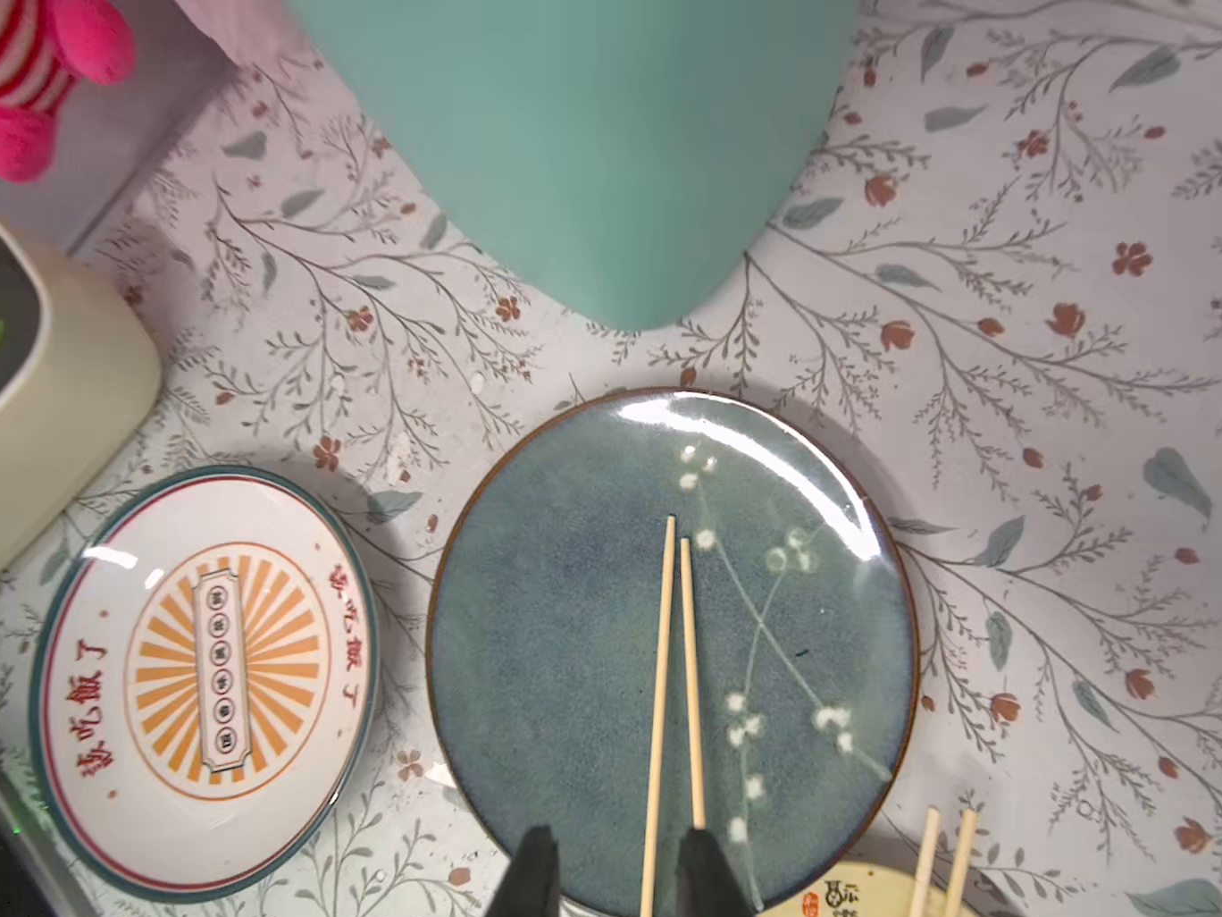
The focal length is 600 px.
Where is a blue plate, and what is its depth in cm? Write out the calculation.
Position in the image: (538, 651)
Endpoints: (426, 678), (914, 626)
Span in the image = √((914 − 426)² + (678 − 626)²) = 491 px
True span ≈ 21.4 cm
Distance from the camera = focal length × true span / span in the image = 600 × 21.4 / 491 = 26.2 cm
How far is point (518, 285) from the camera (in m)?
0.333
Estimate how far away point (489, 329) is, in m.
0.331
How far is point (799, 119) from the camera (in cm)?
25.6
